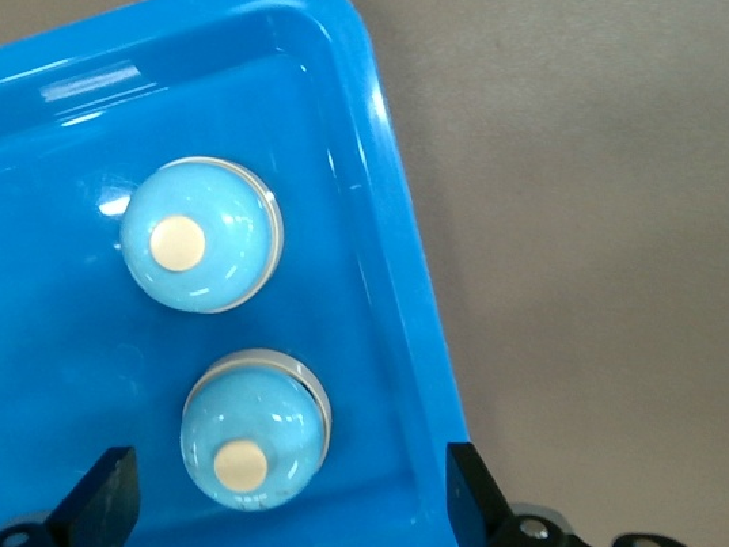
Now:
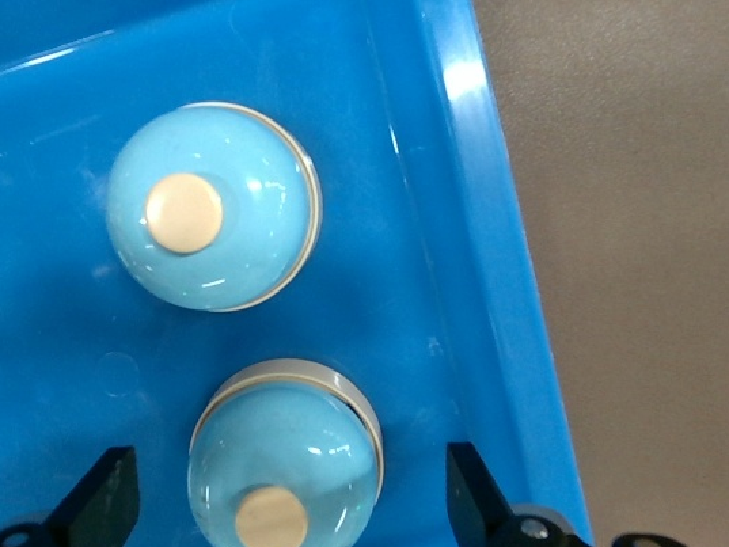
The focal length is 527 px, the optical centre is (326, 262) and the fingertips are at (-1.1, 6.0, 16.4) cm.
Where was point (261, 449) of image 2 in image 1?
[234, 414]
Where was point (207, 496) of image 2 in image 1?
[194, 449]
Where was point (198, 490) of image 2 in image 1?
[188, 445]
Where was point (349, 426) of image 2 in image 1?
[303, 401]
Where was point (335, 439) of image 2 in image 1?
[292, 409]
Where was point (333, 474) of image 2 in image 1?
[288, 434]
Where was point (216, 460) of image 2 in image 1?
[201, 424]
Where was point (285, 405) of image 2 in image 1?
[254, 382]
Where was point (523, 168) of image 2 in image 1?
[435, 205]
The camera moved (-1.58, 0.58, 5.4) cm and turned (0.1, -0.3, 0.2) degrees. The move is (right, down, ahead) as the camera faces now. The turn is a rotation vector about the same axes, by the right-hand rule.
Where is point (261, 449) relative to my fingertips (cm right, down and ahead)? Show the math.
Match in image 1: (234, 414)
Lens distortion: small
Corrected for the turn = (234, 414) rotated by (-0.1, 0.3, -0.2) degrees = (237, 415)
Parallax in y = 415 − 449 = -34 px
Pixels from centre = 415 − 262 = 153 px
Depth = (focal length × move down − pixels from centre × move ahead) / parallax = (527 × 0.58 − 153 × 5.4) / (-34) = (305.66 − 826.2) / (-34) = -520.54 / (-34) = 15.3 cm
Right of the camera = (x − centre x) × depth / focal length = (261 − 326) × 15.3 / 527 = -1.9 cm
Down from the camera = (y − centre y) × depth / focal length = (449 − 262) × 15.3 / 527 = 5.4 cm
Offset = (right, down, depth) − fingertips = (-1.9, 5.4, 15.3) − (-1.1, 6.0, 16.4) = (-0.8, -0.6, -1.1) cm
Between the fingers? yes
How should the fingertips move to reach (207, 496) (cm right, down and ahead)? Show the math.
Match in image 1: (194, 449)
Lens distortion: small
Corrected for the turn = (194, 449) rotated by (-0.1, 0.3, -0.2) degrees = (198, 450)
Parallax in y = 450 − 496 = -46 px
Pixels from centre = 450 − 262 = 188 px
Depth = (focal length × move down − pixels from centre × move ahead) / parallax = (527 × 0.58 − 188 × 5.4) / (-46) = (305.66 − 1015.2) / (-46) = -709.54 / (-46) = 15.4 cm
Right of the camera = (x − centre x) × depth / focal length = (207 − 326) × 15.4 / 527 = -3.5 cm
Down from the camera = (y − centre y) × depth / focal length = (496 − 262) × 15.4 / 527 = 6.8 cm
Offset = (right, down, depth) − fingertips = (-3.5, 6.8, 15.4) − (-1.1, 6.0, 16.4) = (-2.4, 0.8, -1.0) cm
Between the fingers? maybe
